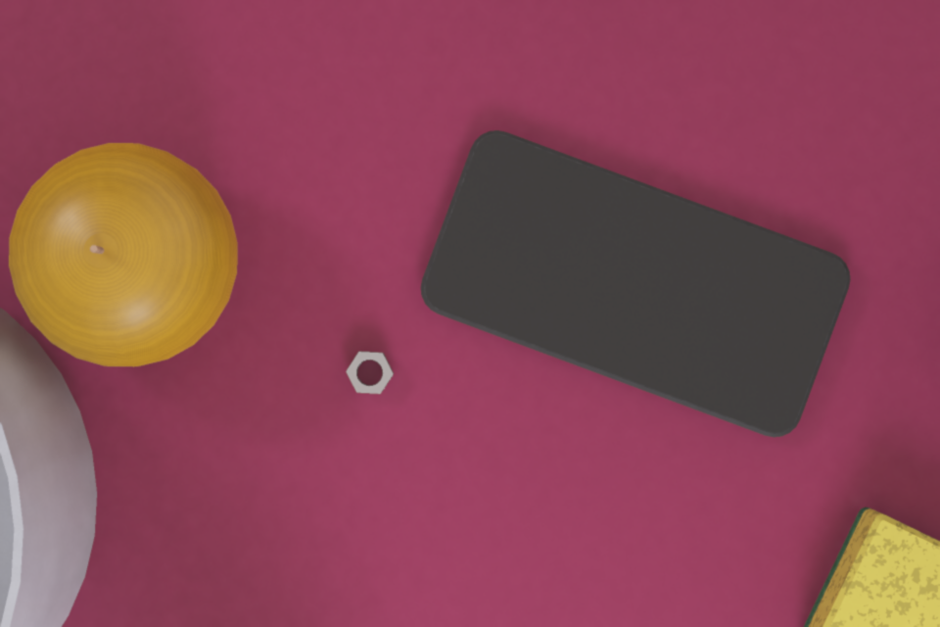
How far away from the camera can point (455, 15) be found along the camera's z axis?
644 mm

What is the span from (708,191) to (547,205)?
0.065 m

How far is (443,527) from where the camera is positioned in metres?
0.643

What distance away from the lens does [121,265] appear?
1.860 ft

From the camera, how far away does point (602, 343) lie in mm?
635

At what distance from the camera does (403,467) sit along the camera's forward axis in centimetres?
64.3

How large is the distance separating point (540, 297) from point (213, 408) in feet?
0.453

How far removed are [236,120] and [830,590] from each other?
30.0 centimetres

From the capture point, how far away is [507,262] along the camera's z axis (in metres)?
0.635

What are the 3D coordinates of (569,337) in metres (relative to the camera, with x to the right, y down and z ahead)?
(0.039, 0.009, 0.635)

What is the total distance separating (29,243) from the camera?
574 mm

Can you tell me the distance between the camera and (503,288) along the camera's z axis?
0.635 meters

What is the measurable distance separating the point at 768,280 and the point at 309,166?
0.617 feet

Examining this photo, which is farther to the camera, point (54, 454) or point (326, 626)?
point (326, 626)

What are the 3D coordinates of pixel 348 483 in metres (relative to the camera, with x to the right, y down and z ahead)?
(-0.049, 0.068, 0.643)

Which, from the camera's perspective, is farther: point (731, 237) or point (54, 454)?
point (731, 237)
